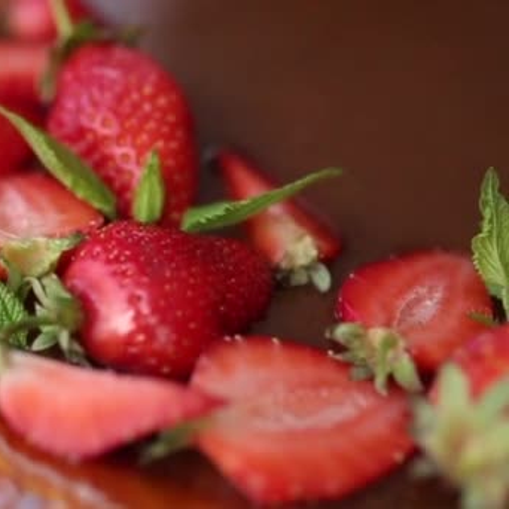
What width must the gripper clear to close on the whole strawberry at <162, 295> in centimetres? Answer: ~2.7 centimetres
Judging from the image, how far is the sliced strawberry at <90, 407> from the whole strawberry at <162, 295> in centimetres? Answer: ~2.6 centimetres
